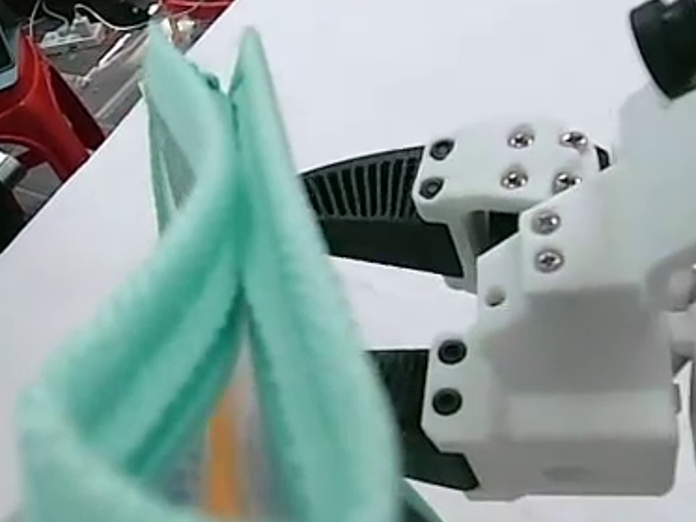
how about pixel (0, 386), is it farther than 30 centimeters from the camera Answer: yes
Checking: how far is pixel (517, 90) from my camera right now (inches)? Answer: 20.3 inches
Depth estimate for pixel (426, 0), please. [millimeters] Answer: 581 millimeters
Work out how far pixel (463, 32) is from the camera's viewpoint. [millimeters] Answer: 555 millimeters
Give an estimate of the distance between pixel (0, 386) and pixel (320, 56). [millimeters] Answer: 291 millimeters
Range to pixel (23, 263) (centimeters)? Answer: 49.7 centimeters
